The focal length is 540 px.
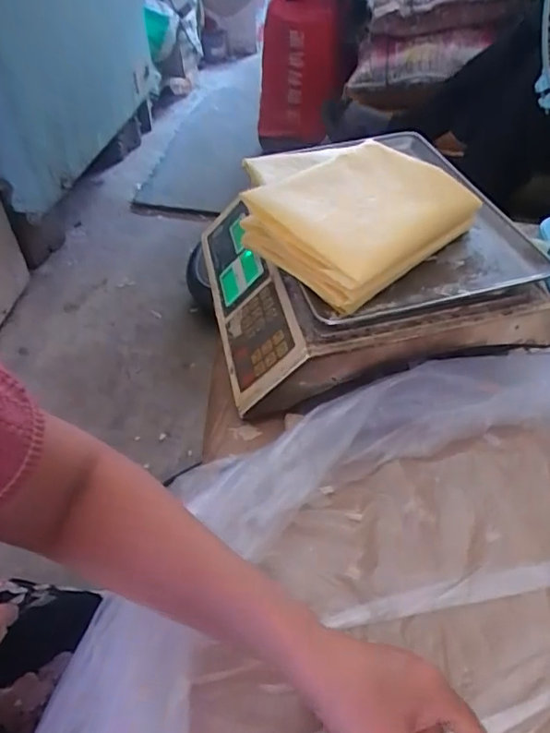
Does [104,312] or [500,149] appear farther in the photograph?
[104,312]

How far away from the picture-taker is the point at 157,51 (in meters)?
1.96

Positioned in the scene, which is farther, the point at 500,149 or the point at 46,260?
the point at 46,260

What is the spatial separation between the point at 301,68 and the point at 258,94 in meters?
0.34

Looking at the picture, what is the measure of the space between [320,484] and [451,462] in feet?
0.43

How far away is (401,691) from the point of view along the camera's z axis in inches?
12.47

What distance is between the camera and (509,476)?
1.677 ft

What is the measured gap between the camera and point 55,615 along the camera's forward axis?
1.563ft

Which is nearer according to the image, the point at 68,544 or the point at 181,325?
the point at 68,544

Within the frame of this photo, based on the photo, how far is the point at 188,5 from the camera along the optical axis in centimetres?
216.6

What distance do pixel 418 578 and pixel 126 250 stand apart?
53.26 inches

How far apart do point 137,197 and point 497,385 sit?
4.922ft

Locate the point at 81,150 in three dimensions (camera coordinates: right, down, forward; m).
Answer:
(-0.492, -0.551, 1.373)

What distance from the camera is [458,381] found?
0.54 meters

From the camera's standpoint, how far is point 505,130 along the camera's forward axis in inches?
44.49

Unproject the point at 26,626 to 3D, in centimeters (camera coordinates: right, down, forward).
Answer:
(-21.4, 22.3, 46.3)

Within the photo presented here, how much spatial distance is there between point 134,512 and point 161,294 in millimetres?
1114

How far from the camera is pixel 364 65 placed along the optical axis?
54.45 inches

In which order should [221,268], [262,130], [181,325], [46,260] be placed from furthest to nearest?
1. [262,130]
2. [46,260]
3. [181,325]
4. [221,268]

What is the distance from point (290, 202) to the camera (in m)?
0.51

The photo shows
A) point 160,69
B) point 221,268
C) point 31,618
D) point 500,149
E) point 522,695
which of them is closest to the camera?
point 522,695

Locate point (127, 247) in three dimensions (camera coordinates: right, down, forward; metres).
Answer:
(-0.430, -0.347, 1.576)

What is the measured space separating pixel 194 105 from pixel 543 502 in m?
2.13
